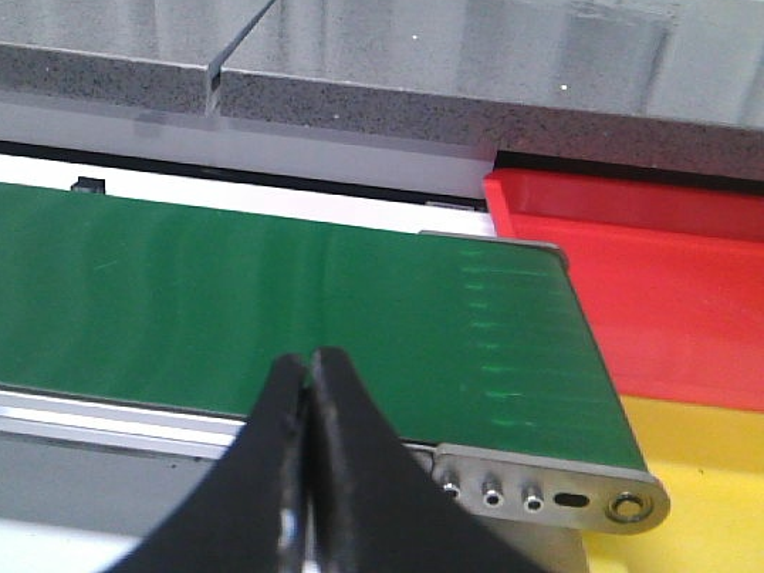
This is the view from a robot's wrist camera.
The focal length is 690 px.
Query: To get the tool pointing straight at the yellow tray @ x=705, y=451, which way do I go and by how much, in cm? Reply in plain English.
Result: Correction is 18.5cm right and 14.7cm down.
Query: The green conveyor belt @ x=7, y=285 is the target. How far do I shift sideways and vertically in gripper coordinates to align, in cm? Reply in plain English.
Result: To line the gripper up with the green conveyor belt @ x=7, y=285 in its own frame, it should move 13.4cm left and 6.7cm down.
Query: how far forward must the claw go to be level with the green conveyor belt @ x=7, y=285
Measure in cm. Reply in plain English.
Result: 18.4cm in the pointing direction.
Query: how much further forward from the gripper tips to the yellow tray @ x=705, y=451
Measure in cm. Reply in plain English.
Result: 16.8cm.
